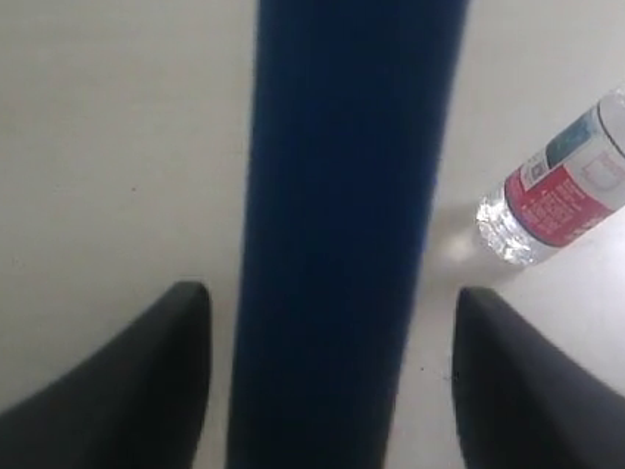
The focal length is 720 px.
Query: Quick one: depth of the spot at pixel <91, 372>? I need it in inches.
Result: About 3.5 inches.
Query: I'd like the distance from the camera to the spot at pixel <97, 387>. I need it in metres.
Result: About 0.084 metres.
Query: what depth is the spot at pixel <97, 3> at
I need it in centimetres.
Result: About 46.5 centimetres.
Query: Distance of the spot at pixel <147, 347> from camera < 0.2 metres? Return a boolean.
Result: True
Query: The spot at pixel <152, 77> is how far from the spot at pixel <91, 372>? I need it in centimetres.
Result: About 39.2 centimetres.
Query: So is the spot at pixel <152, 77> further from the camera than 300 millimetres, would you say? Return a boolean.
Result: True
